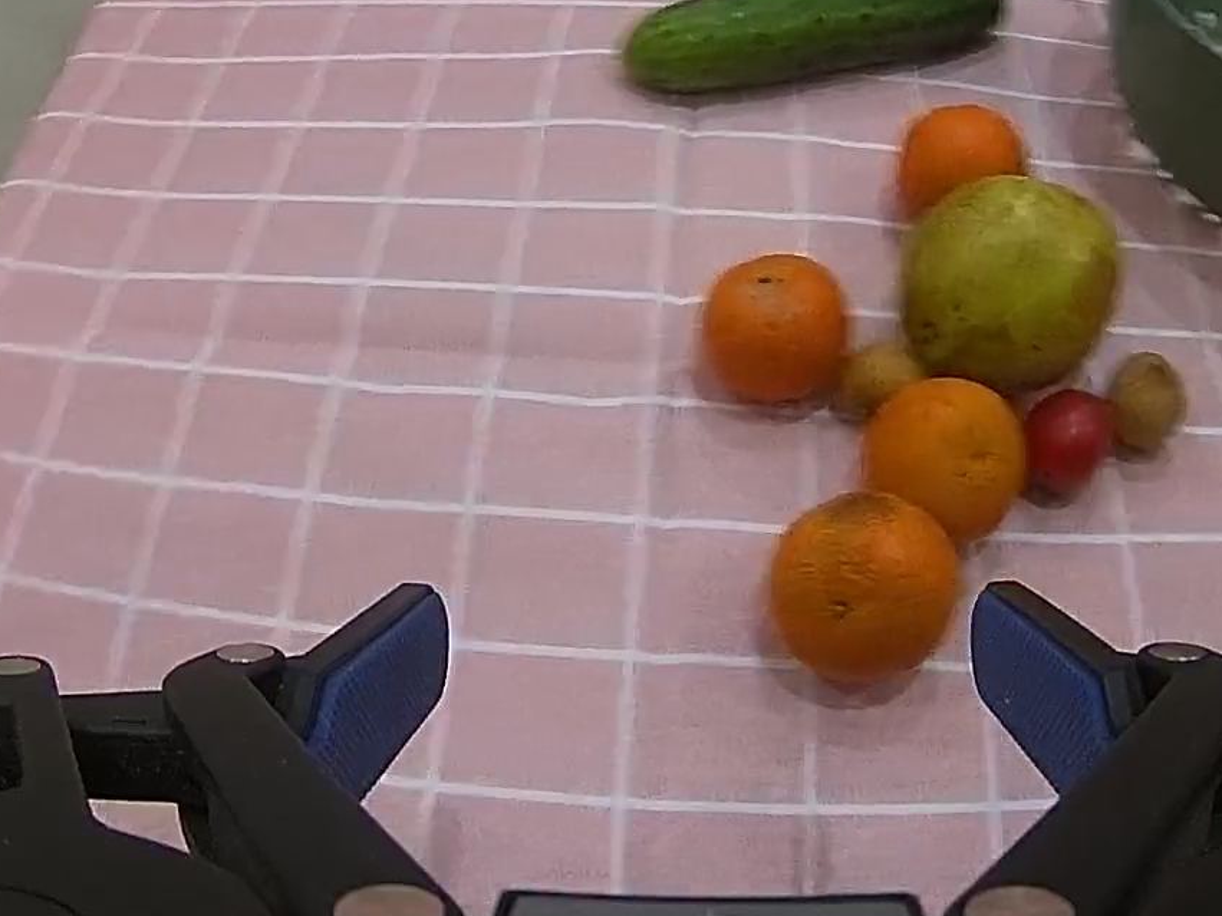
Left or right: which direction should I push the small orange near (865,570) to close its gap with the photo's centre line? Left
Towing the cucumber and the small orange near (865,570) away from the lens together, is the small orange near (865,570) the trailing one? Yes
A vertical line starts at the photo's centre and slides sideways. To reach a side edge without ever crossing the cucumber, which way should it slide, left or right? Left
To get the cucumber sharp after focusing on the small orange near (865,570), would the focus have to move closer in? No
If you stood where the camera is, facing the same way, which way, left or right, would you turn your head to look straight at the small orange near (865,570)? Right
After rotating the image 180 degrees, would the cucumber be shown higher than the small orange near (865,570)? No
